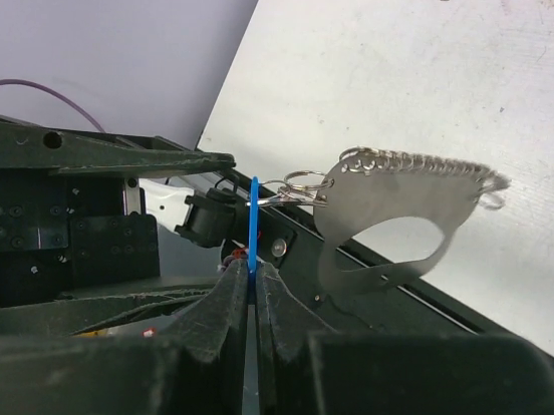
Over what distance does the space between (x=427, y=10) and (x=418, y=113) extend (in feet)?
0.495

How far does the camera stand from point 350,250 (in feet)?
1.875

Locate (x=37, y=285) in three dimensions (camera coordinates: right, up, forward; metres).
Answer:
(-0.121, -0.039, 0.192)

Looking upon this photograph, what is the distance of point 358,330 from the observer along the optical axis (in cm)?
53.7

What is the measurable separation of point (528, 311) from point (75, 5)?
0.772 metres

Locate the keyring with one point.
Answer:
(329, 182)

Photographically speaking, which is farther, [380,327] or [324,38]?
[324,38]

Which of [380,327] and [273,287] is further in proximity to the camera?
[380,327]

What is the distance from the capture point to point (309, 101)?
26.30 inches

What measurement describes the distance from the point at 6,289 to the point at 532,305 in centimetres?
46.9

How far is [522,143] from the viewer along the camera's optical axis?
0.455 meters

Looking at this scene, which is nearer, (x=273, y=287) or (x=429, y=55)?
(x=273, y=287)

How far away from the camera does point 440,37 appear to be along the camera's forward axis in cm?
54.3

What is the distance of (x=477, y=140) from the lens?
1.598 ft

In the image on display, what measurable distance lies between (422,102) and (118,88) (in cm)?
53.7

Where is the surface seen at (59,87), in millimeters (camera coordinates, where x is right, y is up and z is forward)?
(-376, 207, 667)

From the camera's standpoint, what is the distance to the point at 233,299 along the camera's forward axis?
100 mm

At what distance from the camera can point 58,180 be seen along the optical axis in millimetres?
193
